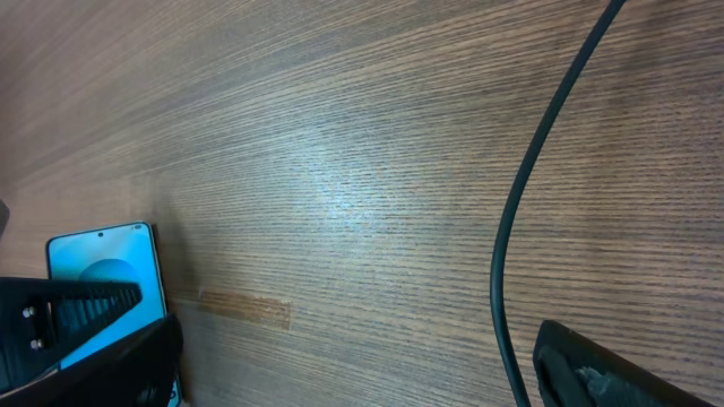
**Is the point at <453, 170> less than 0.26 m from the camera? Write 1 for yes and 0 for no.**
1

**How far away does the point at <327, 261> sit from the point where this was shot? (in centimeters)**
20.2 cm

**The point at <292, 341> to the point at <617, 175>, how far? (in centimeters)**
17.9 cm

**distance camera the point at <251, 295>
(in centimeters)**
23.2 cm

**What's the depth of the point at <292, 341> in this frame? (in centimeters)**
21.2 cm

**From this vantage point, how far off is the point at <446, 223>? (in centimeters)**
16.9 cm

